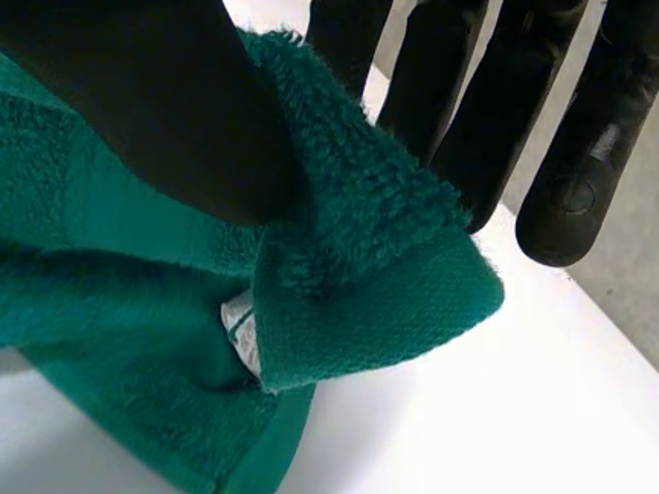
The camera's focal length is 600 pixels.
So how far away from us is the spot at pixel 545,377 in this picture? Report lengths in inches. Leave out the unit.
16.0

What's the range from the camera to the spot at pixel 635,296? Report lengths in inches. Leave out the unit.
22.6

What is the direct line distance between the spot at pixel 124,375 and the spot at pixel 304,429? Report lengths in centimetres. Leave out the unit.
7.6

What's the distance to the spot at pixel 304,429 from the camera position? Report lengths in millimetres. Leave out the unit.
244

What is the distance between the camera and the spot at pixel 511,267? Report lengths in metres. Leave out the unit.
0.509

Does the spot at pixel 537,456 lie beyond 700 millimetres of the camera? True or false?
False

